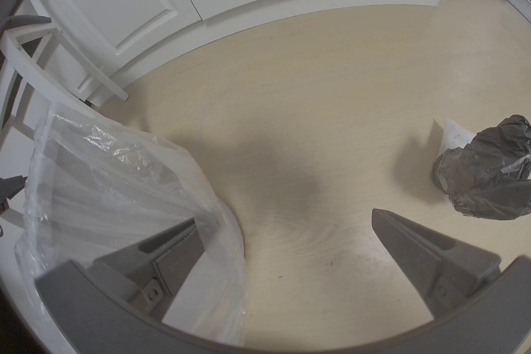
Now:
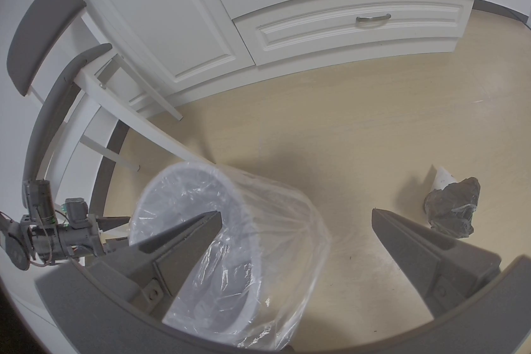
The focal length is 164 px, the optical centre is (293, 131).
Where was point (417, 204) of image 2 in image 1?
[424, 174]
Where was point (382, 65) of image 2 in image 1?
[357, 12]
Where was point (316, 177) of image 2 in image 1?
[273, 145]
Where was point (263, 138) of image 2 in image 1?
[207, 103]
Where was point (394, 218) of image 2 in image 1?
on the gripper
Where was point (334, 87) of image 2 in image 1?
[298, 36]
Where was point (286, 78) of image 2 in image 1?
[240, 34]
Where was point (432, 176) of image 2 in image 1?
[438, 134]
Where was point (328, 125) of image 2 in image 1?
[290, 77]
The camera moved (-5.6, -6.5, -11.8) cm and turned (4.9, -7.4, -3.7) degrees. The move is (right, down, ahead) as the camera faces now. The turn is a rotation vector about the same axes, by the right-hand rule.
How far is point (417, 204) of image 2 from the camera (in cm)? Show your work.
Match in image 1: (424, 174)
Lens distortion: too large to triangulate
Estimated depth: about 29.0 cm
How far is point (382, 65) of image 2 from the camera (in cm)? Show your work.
Match in image 1: (357, 12)
Lens distortion: too large to triangulate
Estimated depth: about 51.7 cm
